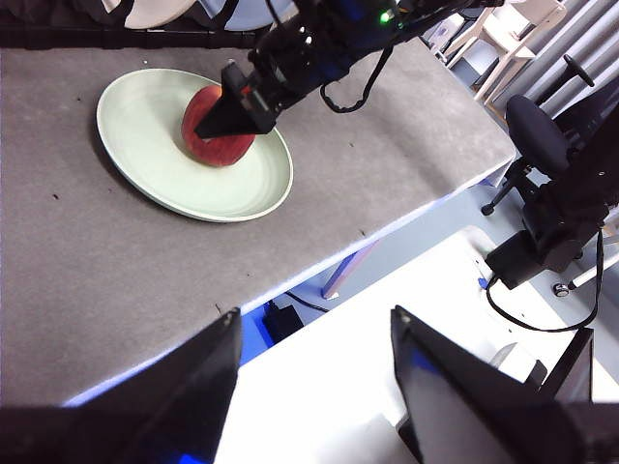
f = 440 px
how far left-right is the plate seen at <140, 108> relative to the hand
Left: 18.0 centimetres
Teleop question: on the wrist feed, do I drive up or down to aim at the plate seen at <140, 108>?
Up
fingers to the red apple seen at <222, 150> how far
Around 33.9 centimetres
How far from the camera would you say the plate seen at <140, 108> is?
Around 44.8 centimetres
